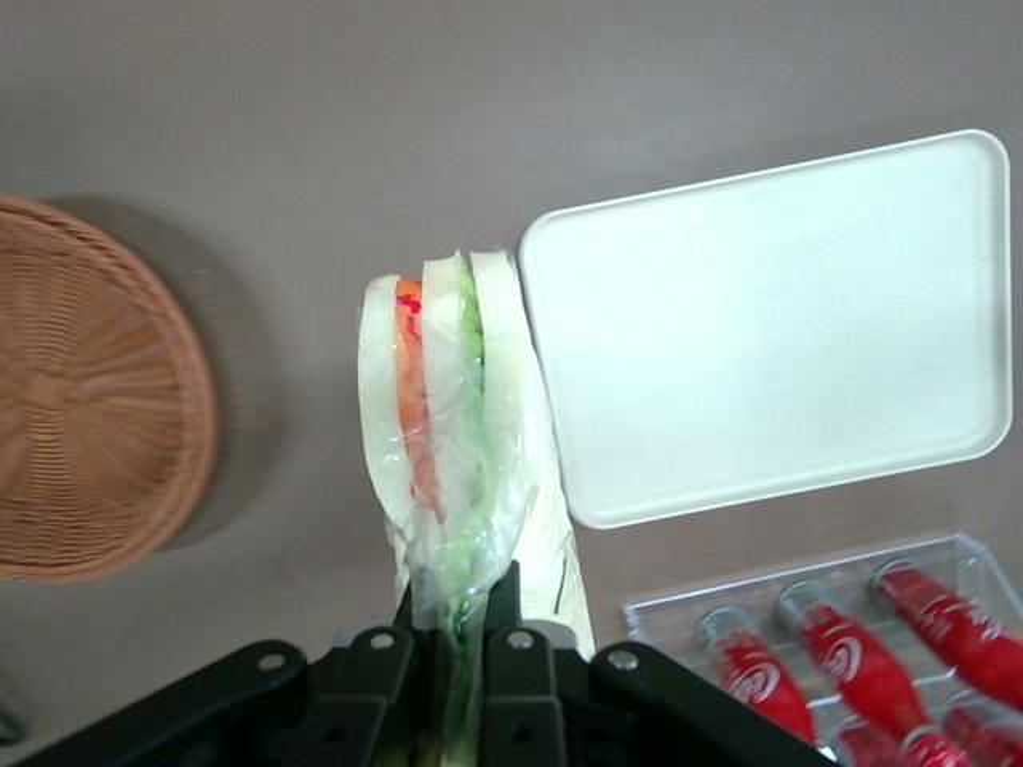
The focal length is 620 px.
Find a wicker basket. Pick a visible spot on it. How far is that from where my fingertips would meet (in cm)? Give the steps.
Where the fingertips would meet: at (469, 590), depth ≈ 16.3 cm
Wicker basket: at (107, 403), depth ≈ 49.8 cm
Forward = object depth - fingertip depth = 49.8 - 16.3 = 33.5 cm
Right of the fingertips ≈ -31.8 cm
Down from the fingertips ≈ -4.3 cm
Straight-line distance = √(forward² + right² + down²) = √(33.5² + (-31.8)² + (-4.3)²) = 46.4 cm
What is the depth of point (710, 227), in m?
0.485
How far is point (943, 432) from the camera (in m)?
0.524
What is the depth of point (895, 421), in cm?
52.1
